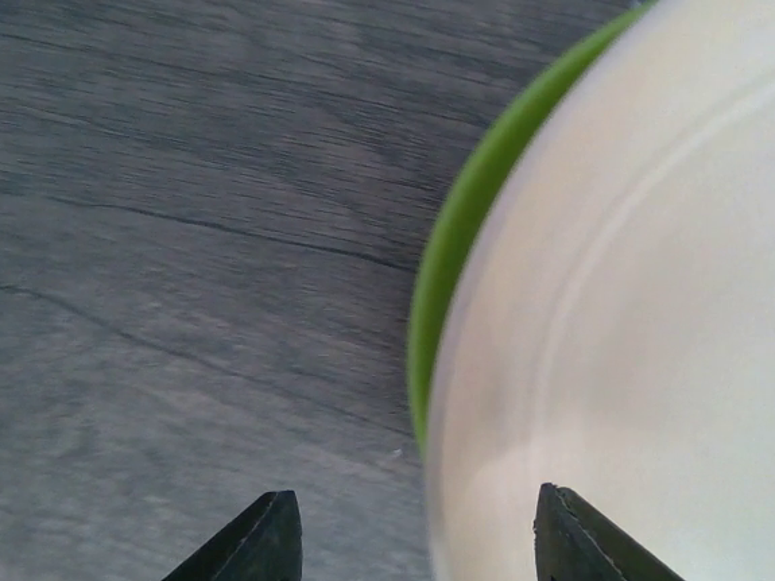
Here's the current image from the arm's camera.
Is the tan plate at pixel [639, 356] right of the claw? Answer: Yes
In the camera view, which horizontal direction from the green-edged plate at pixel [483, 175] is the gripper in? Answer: Left
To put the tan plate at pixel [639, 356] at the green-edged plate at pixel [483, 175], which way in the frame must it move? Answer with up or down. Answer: Up
